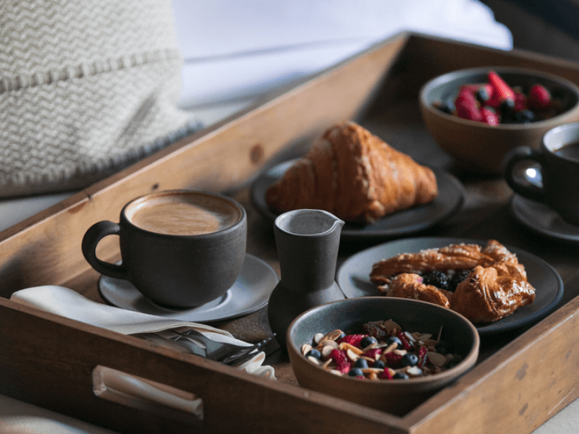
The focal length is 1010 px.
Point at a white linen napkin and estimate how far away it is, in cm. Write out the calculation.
Position in the image: (123, 320)
Opposite edges: (12, 294), (273, 367)
Size in pixels = √((273 - 12)² + (367 - 294)²) = 271 px
Real size ≈ 19.9 cm
Distance = focal length · real size / size in pixels = 1010 · 19.9 / 271 = 74.2 cm
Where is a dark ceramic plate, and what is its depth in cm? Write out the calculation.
Position in the image: (517, 320)
Opposite edges: (343, 263), (562, 294)
Size in pixels = √((562 - 343)² + (294 - 263)²) = 221 px
Real size ≈ 17.9 cm
Distance = focal length · real size / size in pixels = 1010 · 17.9 / 221 = 81.8 cm
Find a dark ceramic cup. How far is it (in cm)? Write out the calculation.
Position in the image: (176, 245)
Opposite edges: (82, 248), (245, 244)
Size in pixels = √((245 - 82)² + (248 - 244)²) = 163 px
Real size ≈ 12.4 cm
Distance = focal length · real size / size in pixels = 1010 · 12.4 / 163 = 76.8 cm
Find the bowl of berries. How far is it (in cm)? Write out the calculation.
Position in the image: (381, 350)
Opposite edges: (288, 350), (478, 351)
Size in pixels = √((478 - 288)² + (351 - 350)²) = 190 px
Real size ≈ 12.8 cm
Distance = focal length · real size / size in pixels = 1010 · 12.8 / 190 = 68.0 cm
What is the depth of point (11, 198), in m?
0.966
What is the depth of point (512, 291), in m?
0.764
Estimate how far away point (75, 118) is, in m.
0.980
